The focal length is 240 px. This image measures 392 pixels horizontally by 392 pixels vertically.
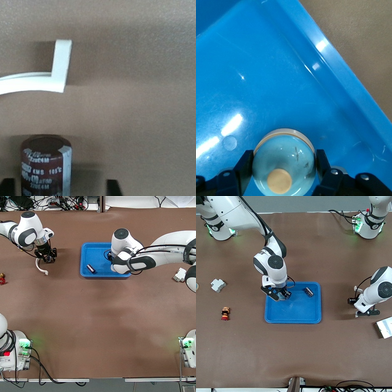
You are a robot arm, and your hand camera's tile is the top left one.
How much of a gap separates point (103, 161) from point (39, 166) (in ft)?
0.167

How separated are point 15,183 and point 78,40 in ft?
0.337

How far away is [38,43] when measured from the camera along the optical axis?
137mm

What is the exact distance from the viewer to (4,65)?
0.450 feet

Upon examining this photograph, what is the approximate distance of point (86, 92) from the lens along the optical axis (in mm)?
148

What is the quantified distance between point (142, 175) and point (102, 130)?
4.4cm

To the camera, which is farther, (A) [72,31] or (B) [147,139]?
(B) [147,139]

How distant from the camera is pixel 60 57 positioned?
117mm

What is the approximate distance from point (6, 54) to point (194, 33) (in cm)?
11.0

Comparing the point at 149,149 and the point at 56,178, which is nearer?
the point at 56,178

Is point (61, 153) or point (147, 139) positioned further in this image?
point (147, 139)

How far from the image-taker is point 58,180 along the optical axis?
13.1cm

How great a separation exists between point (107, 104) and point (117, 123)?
1.5cm

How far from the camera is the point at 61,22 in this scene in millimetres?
136

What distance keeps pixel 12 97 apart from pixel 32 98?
1.2cm

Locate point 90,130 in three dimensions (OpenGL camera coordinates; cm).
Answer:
(-0.5, -2.1, -15.5)

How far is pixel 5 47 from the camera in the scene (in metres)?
0.135

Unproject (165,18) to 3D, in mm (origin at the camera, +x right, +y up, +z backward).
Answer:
(38, 45, -143)

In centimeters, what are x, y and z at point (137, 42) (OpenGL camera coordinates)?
(2.3, 3.2, -14.4)

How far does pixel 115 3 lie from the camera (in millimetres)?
137

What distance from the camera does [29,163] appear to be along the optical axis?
126mm
